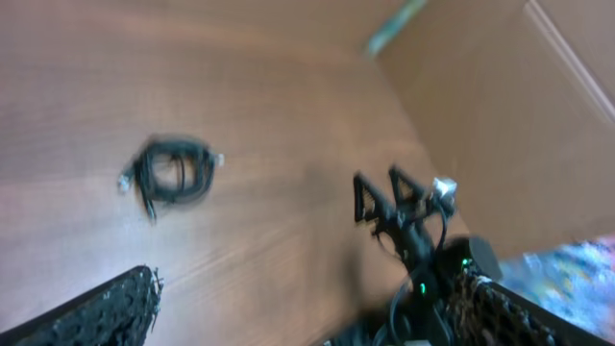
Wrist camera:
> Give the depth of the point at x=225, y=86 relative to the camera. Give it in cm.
67.0 cm
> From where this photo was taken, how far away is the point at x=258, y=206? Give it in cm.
59.2 cm
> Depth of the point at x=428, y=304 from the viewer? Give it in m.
0.454 m
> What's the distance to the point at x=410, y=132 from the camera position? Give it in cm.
103.9 cm
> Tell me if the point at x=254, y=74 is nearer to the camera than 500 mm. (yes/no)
no
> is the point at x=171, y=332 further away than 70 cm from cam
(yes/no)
no
